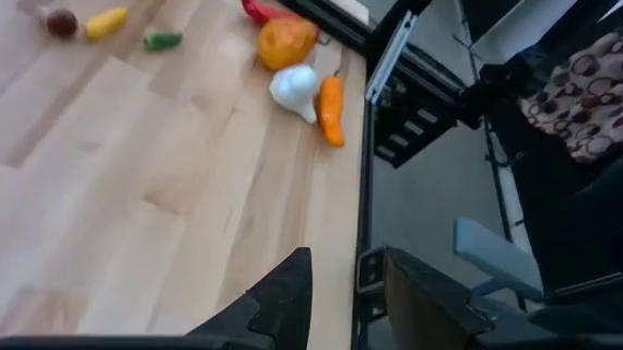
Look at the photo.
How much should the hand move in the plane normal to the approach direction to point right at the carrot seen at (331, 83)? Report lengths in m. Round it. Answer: The in-plane displacement from the gripper axis to the carrot seen at (331, 83) amounts to 0.01m right and 0.04m up.
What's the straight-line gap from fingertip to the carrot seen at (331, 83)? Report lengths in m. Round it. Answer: The gap between the jaw tips and the carrot seen at (331, 83) is about 0.42m.
